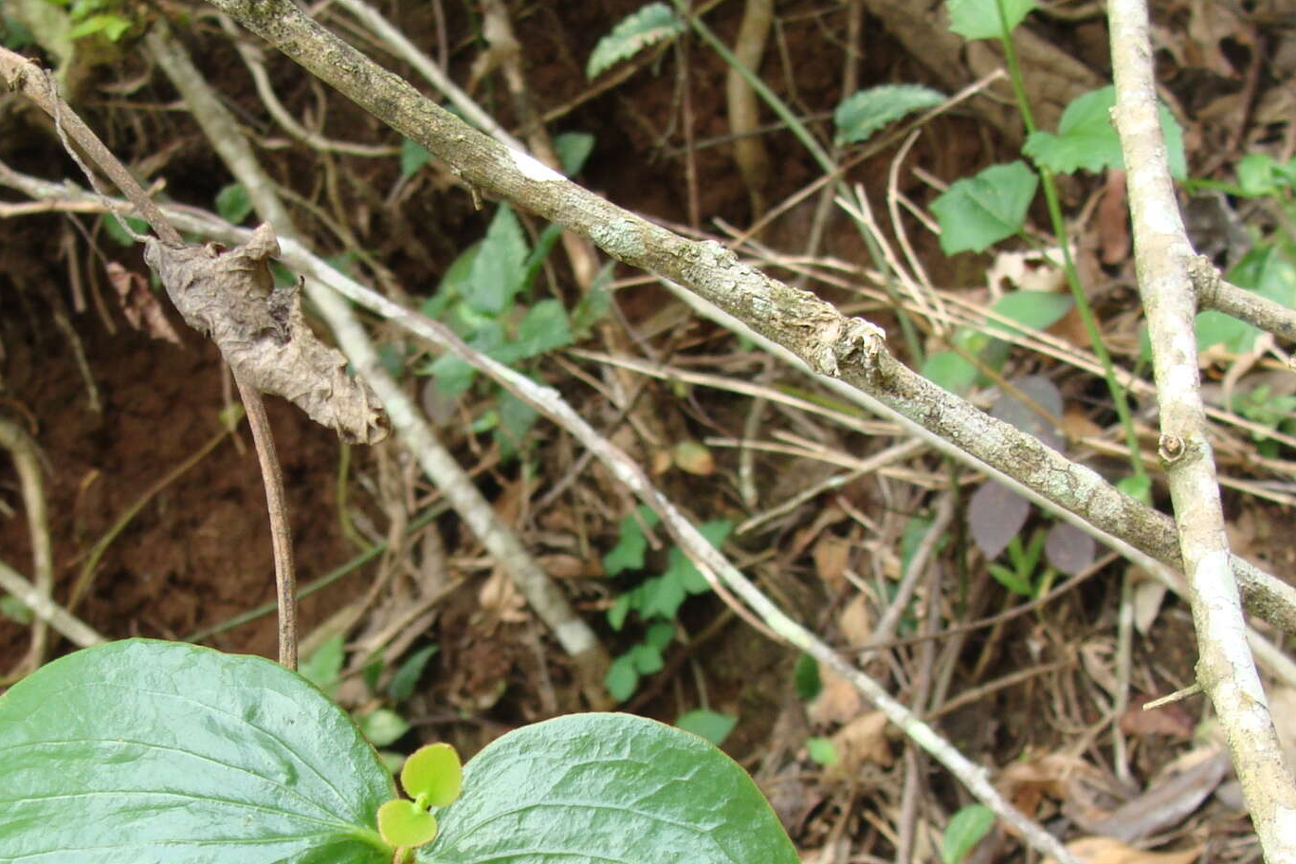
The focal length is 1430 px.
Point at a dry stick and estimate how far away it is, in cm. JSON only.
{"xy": [784, 624], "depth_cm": 36.6}
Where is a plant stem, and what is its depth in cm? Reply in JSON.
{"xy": [1062, 246], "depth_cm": 35.0}
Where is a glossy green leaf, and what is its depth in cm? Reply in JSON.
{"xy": [141, 813], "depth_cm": 21.7}
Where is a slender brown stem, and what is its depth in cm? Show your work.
Location: (279, 527)
Endpoints: (252, 387), (295, 667)
Size in pixels = sqrt((295 - 252)**2 + (667 - 387)**2) = 283 px
Actual size ~ 4.9 cm
Distance = focal length * actual size / size in pixels = 1430 * 4.9 / 283 = 24.8 cm
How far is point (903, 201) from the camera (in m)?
0.464
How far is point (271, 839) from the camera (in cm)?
21.9
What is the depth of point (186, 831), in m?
0.217
